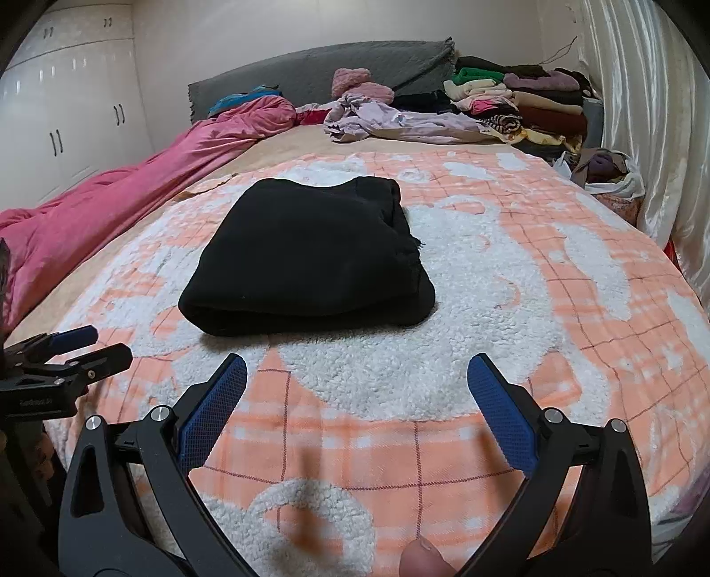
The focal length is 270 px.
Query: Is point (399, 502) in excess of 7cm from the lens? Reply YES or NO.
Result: YES
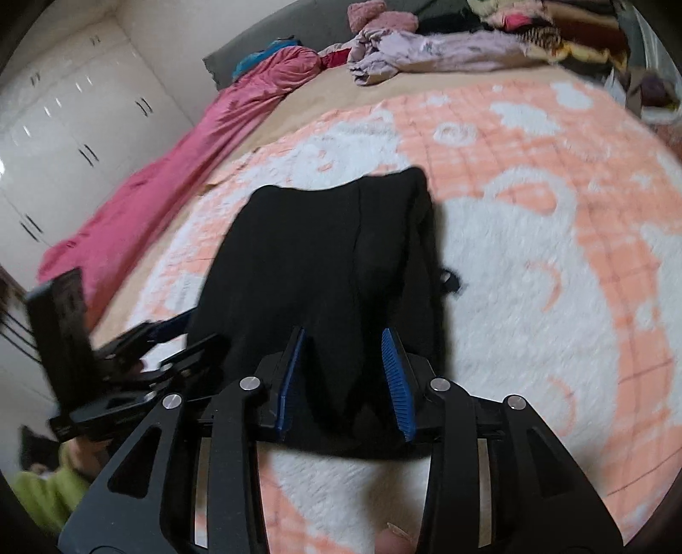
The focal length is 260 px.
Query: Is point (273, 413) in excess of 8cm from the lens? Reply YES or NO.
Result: NO
